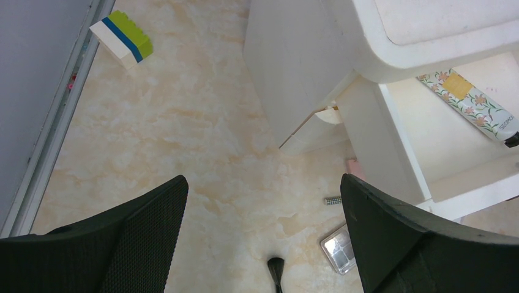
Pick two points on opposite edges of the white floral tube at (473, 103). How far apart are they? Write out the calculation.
Physical size ≈ 3.0 cm
Opposite edges: (464, 116), (482, 92)
Apparent size = √((482 - 464)² + (116 - 92)²) = 30 px
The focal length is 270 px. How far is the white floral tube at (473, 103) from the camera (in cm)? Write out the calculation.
Distance = focal length · physical size / apparent size = 270 · 3.0 / 30 = 27.0 cm
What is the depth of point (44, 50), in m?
0.371
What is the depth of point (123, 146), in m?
0.362
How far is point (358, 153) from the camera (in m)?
0.229
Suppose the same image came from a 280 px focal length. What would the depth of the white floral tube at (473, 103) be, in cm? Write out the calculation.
Distance = focal length · physical size / apparent size = 280 · 3.0 / 30 = 28.0 cm
